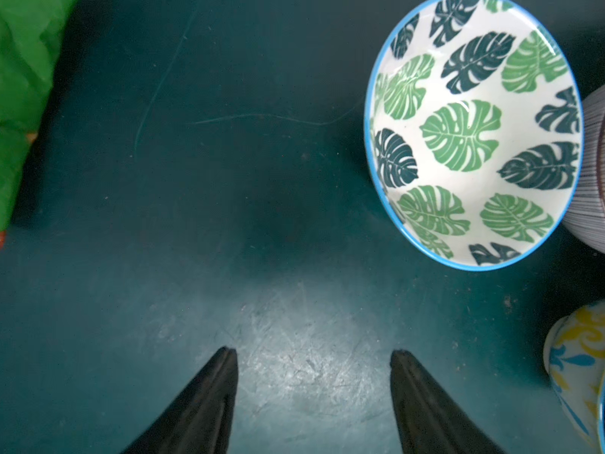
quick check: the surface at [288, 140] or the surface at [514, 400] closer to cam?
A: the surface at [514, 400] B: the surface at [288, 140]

B

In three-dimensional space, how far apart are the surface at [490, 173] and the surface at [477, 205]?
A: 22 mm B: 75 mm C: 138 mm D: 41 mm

A

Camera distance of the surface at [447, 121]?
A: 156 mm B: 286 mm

A

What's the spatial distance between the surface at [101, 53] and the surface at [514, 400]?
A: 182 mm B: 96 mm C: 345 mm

C

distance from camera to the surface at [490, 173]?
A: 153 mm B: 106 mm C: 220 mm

A

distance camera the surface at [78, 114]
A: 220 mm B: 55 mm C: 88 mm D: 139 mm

D

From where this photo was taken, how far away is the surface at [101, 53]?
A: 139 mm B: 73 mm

A

